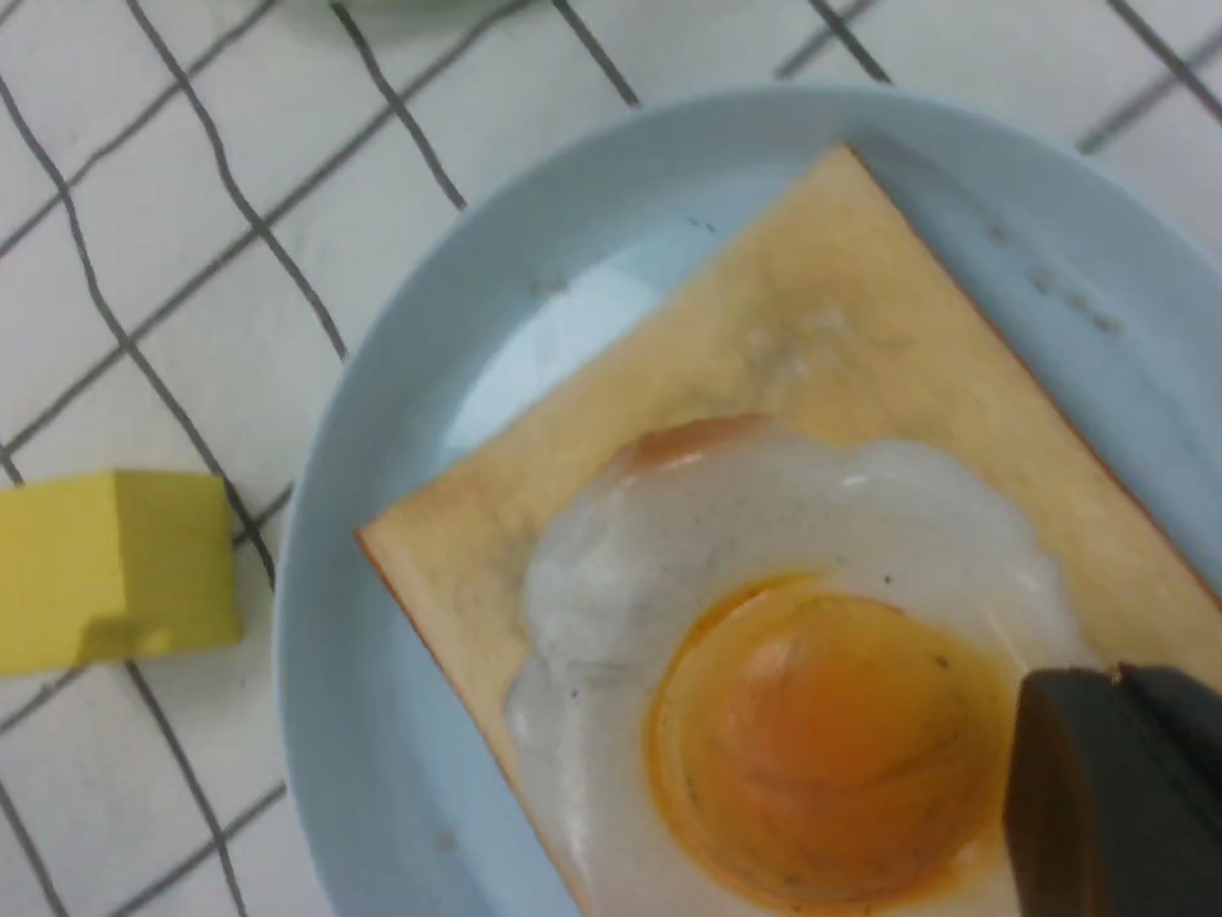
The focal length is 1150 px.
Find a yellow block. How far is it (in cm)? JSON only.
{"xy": [101, 558], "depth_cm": 21.7}
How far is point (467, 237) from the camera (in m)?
0.225
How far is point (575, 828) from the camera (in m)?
0.124
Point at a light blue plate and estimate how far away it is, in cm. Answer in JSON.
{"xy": [1153, 352], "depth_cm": 19.6}
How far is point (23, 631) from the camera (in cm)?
22.0
